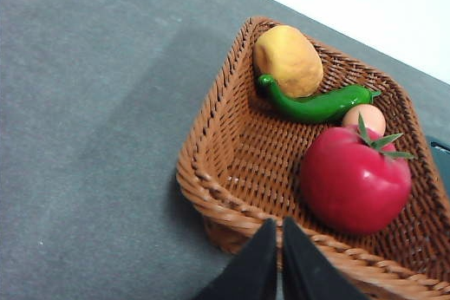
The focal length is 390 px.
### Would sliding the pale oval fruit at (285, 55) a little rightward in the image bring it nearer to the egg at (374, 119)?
yes

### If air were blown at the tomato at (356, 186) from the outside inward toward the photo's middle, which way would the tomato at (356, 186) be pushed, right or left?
left

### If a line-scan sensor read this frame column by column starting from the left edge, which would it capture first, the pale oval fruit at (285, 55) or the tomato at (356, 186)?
the pale oval fruit

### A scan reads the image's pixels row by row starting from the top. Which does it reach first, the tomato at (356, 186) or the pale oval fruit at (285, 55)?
the pale oval fruit

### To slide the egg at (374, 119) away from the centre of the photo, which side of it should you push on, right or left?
left

